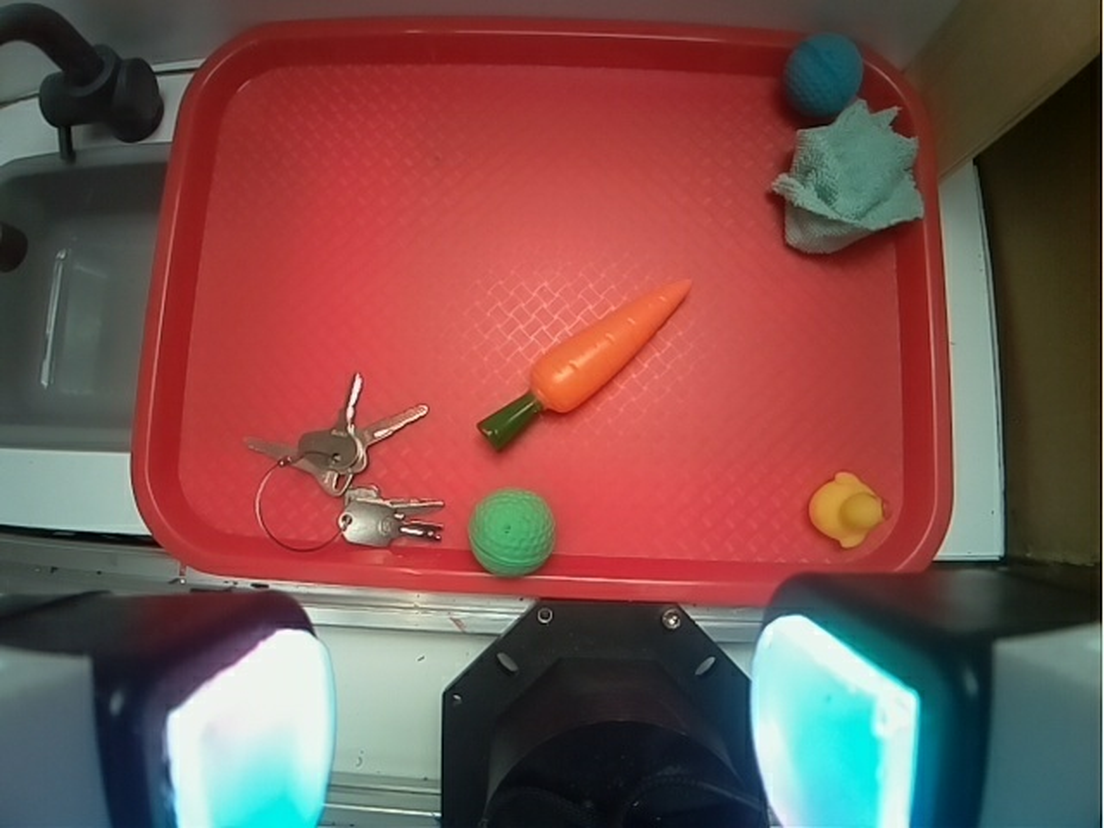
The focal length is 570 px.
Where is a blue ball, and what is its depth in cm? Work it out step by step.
Position in the image: (821, 76)
Endpoints: (822, 35), (822, 118)
Size in pixels = 118 − 35 = 83 px
Physical size ≈ 4.0 cm
Depth = focal length × physical size ÷ size in pixels = 570 × 4.0 ÷ 83 = 27.5 cm
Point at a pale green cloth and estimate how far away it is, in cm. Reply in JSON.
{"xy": [849, 185], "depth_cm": 27.2}
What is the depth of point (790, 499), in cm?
28.2
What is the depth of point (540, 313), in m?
0.29
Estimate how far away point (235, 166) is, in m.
0.31
